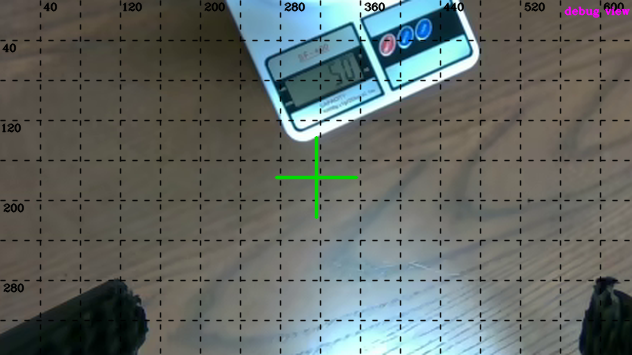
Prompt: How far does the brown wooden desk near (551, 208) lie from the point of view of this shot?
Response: From the lens, the brown wooden desk near (551, 208) is about 33.1 centimetres away.

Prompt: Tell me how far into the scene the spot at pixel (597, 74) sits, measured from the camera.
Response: Relative to the camera, the spot at pixel (597, 74) sits at a depth of 33.6 centimetres.

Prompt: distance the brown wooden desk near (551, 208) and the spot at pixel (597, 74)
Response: The segment joining the brown wooden desk near (551, 208) and the spot at pixel (597, 74) has a length of 11.3 centimetres.

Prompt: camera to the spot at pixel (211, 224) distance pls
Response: The camera is separated from the spot at pixel (211, 224) by 33.3 centimetres.

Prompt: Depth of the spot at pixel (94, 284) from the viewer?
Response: Measured from the camera, the spot at pixel (94, 284) is 33.2 centimetres away.

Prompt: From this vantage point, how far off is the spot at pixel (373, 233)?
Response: From where the picture was taken, the spot at pixel (373, 233) is about 33.2 centimetres away.

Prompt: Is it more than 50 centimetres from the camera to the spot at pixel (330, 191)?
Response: no

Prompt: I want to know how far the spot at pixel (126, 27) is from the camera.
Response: In camera coordinates, the spot at pixel (126, 27) has a depth of 34.1 centimetres.

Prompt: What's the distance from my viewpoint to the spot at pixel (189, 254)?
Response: The spot at pixel (189, 254) sits 33.2 centimetres from the camera.

